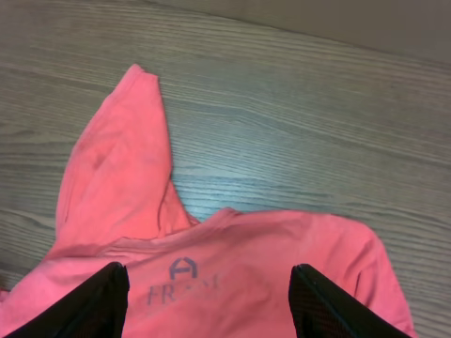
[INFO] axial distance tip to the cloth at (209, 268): 0.254 m
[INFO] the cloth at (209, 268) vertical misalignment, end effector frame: 0.230 m down
